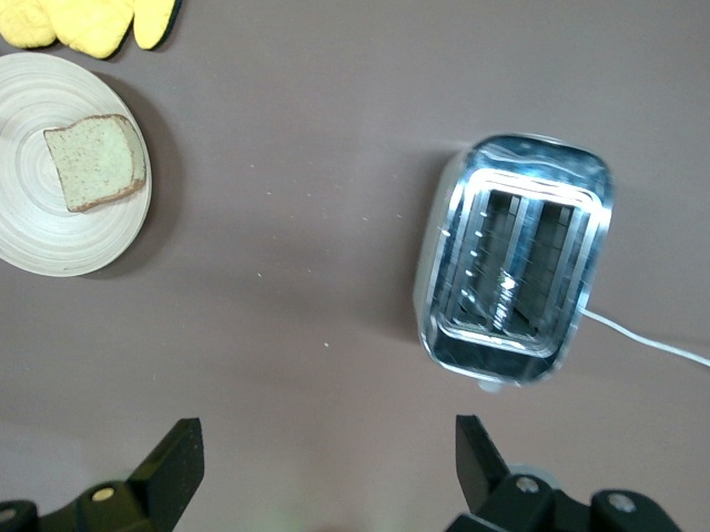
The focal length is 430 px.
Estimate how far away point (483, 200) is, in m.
0.405
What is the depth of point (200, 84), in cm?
58.7
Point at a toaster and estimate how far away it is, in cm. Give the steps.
Location: (516, 272)
Opposite edges: (474, 377), (543, 136)
Apparent size = √((543 − 474)² + (377 − 136)²) = 251 px
Real size ≈ 24.4 cm
Distance = focal length × real size ÷ apparent size = 430 × 24.4 ÷ 251 = 41.8 cm
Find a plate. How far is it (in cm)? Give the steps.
Location: (44, 238)
Opposite edges: (76, 64), (76, 275)
Apparent size = 275 − 64 = 211 px
Real size ≈ 29.1 cm
Distance = focal length × real size ÷ apparent size = 430 × 29.1 ÷ 211 = 59.3 cm
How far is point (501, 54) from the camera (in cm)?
54.6
